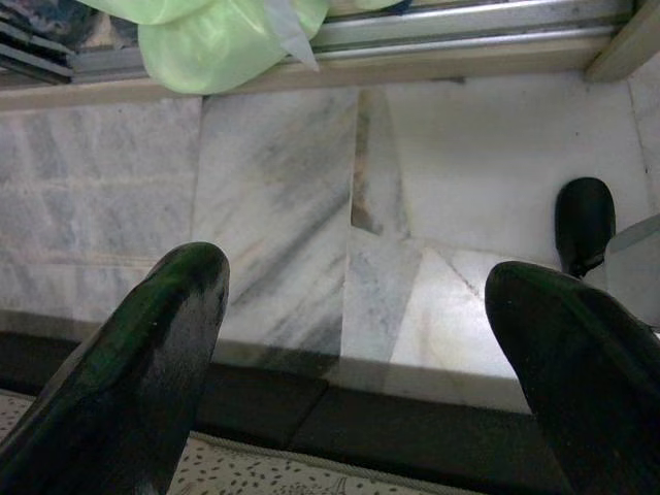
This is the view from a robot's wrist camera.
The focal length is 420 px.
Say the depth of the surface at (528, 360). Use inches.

3.3

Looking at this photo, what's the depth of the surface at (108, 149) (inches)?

30.5

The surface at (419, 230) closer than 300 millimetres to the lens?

No.

